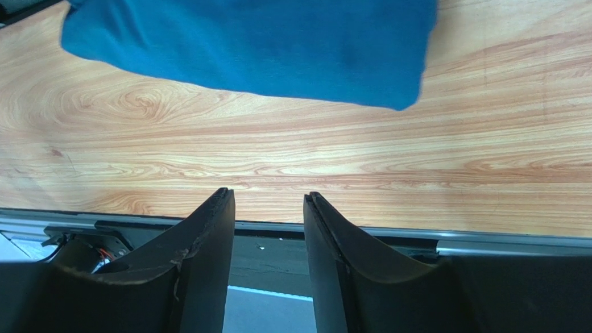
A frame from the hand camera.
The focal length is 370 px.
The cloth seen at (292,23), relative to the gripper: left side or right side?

right

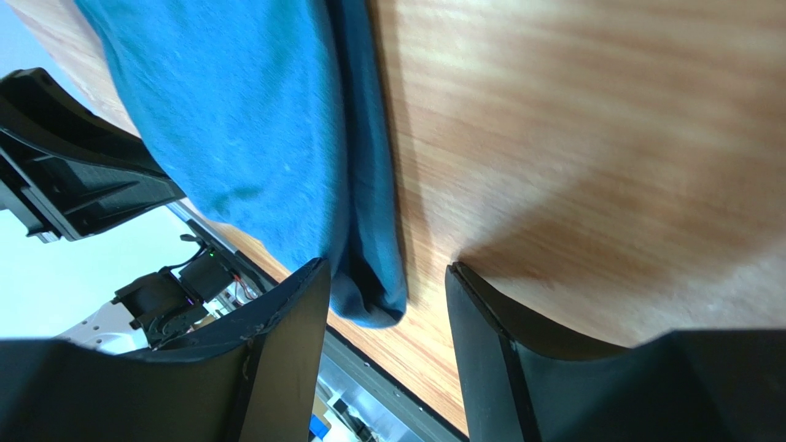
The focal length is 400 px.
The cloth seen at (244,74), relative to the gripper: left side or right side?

left

